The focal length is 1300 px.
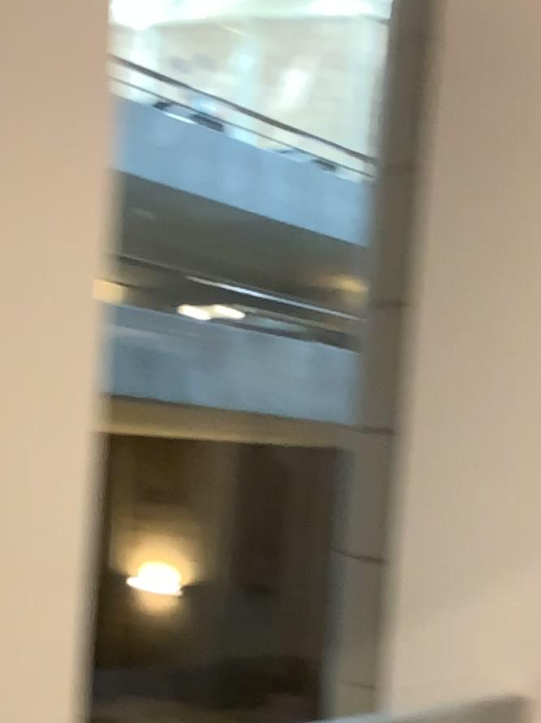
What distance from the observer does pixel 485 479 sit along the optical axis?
380 centimetres

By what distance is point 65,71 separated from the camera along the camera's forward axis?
216cm

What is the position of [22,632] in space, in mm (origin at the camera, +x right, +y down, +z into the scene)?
(-401, 435, 2072)

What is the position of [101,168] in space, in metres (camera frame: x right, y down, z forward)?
(-0.28, -0.31, 2.21)

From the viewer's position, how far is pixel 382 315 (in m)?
4.04

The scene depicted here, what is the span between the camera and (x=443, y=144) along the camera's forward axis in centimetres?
397

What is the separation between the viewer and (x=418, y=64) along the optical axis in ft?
13.2

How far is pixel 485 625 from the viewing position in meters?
3.75

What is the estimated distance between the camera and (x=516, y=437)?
3787mm

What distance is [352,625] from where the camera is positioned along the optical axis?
13.1 ft

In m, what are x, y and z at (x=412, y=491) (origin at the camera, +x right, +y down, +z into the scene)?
(0.43, 0.39, 3.89)

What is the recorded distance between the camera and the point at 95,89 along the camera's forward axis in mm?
2206
